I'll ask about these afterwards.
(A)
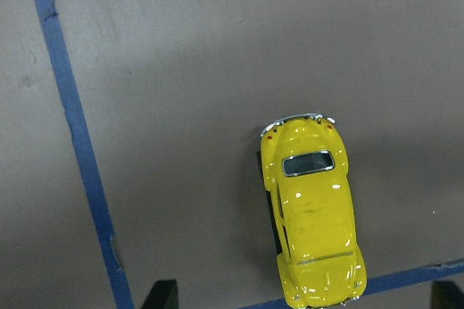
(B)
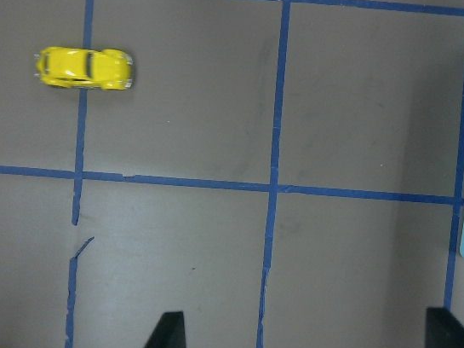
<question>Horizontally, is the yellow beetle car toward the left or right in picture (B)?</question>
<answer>left</answer>
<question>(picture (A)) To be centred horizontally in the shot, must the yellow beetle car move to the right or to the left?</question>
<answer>left</answer>
